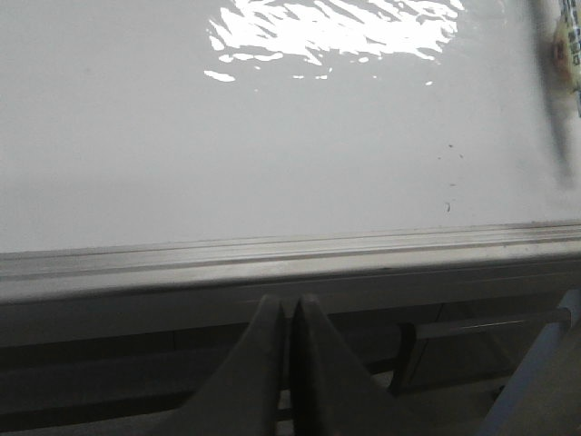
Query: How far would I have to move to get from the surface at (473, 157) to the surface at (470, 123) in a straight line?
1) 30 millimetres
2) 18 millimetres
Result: 2
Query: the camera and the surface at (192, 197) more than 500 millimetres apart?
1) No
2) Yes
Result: 1
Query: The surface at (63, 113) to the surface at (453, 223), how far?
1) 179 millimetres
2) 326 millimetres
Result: 1
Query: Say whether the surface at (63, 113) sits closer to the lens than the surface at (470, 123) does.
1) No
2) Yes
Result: 2
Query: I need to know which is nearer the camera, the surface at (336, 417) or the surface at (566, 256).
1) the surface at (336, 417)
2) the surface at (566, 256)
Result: 1
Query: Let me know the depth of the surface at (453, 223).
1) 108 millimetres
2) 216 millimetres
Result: 2
